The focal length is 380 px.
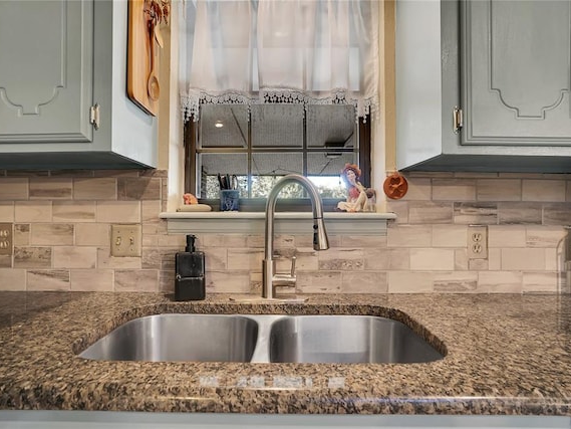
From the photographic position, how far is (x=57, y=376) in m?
0.62

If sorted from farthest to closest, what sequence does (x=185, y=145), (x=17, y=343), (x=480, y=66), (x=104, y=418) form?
(x=185, y=145), (x=480, y=66), (x=17, y=343), (x=104, y=418)

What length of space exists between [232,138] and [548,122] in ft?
3.49

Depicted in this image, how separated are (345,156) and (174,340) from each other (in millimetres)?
940

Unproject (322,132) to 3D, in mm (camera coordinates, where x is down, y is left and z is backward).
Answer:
(-338, -152, -1558)

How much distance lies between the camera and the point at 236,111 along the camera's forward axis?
5.08 feet

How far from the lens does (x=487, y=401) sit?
0.58 m

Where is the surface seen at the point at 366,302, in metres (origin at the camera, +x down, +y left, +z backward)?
(0.27, -0.25, -1.18)

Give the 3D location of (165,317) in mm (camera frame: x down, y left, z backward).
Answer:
(317, 370, -1158)

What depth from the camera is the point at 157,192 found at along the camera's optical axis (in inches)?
52.0

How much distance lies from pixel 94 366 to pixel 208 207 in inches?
30.6

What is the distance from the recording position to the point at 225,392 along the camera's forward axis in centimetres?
58

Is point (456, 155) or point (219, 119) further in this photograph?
point (219, 119)

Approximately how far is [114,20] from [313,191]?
0.73 m

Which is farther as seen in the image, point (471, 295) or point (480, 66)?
point (471, 295)

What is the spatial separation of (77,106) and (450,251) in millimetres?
1237

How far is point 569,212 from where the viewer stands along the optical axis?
1.33 metres

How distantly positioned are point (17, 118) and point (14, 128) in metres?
0.03

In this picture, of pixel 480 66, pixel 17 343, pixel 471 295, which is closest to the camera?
pixel 17 343

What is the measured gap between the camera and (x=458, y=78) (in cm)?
102

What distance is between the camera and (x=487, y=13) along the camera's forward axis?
1.02m

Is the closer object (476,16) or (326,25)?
(476,16)

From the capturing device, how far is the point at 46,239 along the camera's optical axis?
1.31 m
